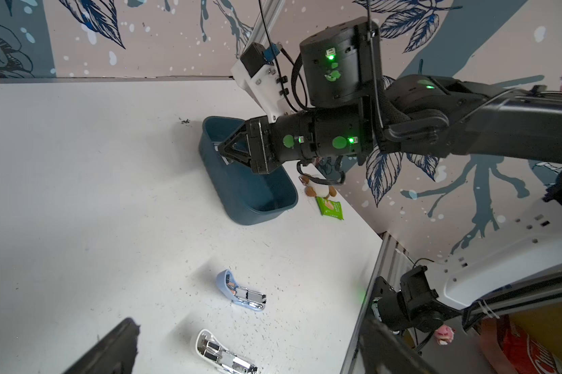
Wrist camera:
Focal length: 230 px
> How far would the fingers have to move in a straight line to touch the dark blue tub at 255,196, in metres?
0.433 metres
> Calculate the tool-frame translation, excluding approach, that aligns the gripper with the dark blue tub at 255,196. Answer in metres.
0.022 metres right; 0.144 metres down
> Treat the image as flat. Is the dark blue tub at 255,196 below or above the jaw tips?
above
